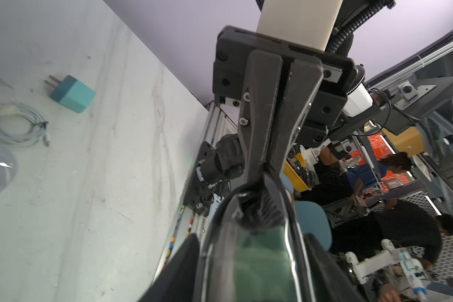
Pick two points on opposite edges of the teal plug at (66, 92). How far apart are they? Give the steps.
True size: about 4.5 cm
Opposite edges: (61, 103), (75, 78)
Size in the image = sqrt((75 - 61)^2 + (103 - 78)^2) = 29 px
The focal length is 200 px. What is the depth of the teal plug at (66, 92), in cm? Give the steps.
Depth = focal length * true size / size in the image = 200 * 4.5 / 29 = 31.0 cm
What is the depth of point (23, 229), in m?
0.237
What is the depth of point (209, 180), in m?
0.460
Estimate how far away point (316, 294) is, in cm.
6.8
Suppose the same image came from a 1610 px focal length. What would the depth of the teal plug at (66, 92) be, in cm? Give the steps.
Depth = focal length * true size / size in the image = 1610 * 4.5 / 29 = 249.8 cm
